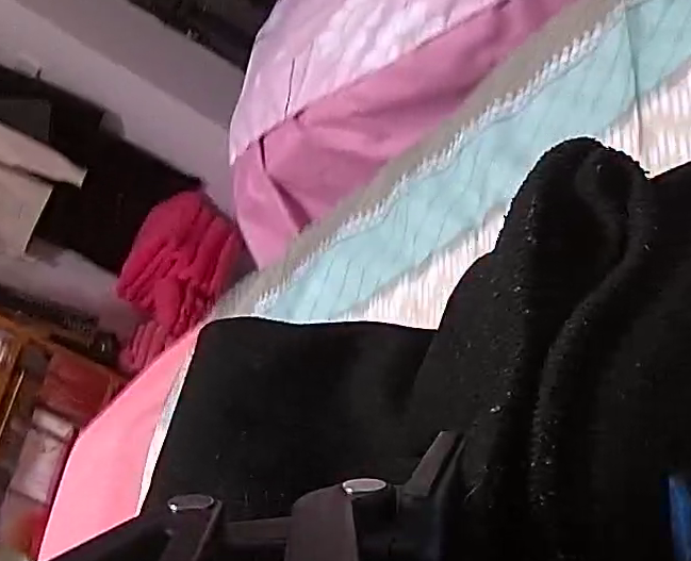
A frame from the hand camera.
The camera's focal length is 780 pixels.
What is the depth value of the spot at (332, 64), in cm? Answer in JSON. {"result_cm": 121}
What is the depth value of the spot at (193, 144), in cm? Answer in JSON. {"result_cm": 237}
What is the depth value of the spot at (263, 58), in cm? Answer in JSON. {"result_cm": 146}
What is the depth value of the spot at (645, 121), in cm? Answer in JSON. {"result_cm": 40}
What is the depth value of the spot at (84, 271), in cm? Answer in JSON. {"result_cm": 252}
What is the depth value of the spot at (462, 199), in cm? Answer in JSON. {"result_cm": 55}
